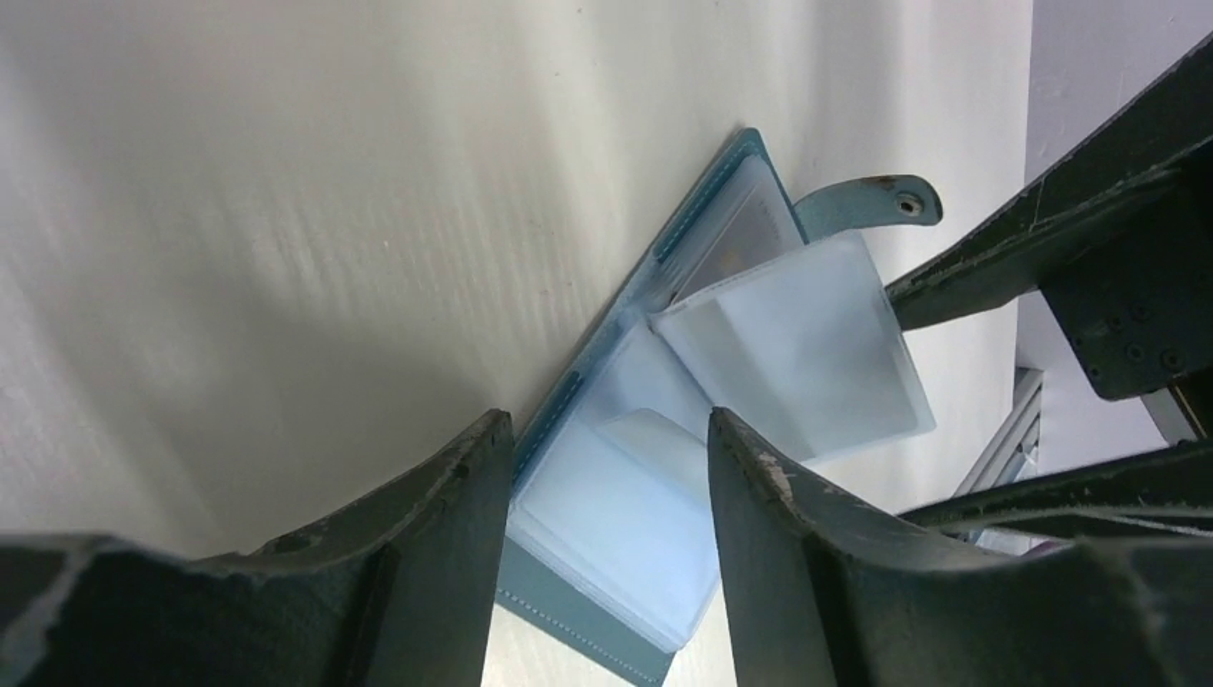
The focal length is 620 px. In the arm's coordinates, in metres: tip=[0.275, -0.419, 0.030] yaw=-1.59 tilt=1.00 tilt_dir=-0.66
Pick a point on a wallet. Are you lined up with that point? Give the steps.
Wallet: pixel (747, 325)
Where the gripper would land if it went straight down: (579, 414)
Error right in the image: about 0.042 m
Error up in the image: about 0.021 m
Image right, in the arm's axes = (cos(yaw), sin(yaw)) = (cos(-1.59), sin(-1.59)) = (-0.019, -1.000)
Image up, in the arm's axes = (-sin(yaw), cos(yaw)) = (1.000, -0.019)
Move = error right * image right + error up * image up = 0.042 * (-0.019, -1.000) + 0.021 * (1.000, -0.019) = (0.020, -0.042) m
New position = tip + move = (0.275, -0.419) + (0.020, -0.042) = (0.295, -0.461) m
Length of the move = sqrt(0.020^2 + (-0.042)^2) = 0.047 m
Lined up (within 0.02 m)? 0.047 >= 0.02, so no
